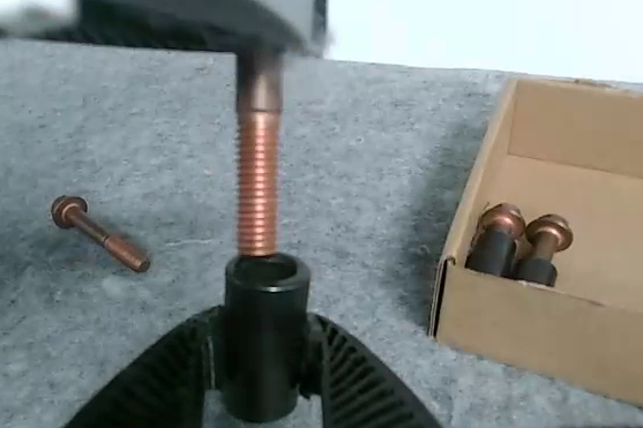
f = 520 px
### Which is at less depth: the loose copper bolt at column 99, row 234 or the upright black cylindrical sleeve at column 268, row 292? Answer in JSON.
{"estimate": "upright black cylindrical sleeve"}

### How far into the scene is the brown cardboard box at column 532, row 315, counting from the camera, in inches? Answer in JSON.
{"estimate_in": 7}

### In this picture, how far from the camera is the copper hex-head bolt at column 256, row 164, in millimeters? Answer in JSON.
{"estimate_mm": 112}

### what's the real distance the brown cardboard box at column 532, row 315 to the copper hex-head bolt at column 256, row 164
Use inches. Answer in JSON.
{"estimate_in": 5}

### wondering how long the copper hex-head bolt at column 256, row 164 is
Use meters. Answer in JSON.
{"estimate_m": 0.04}

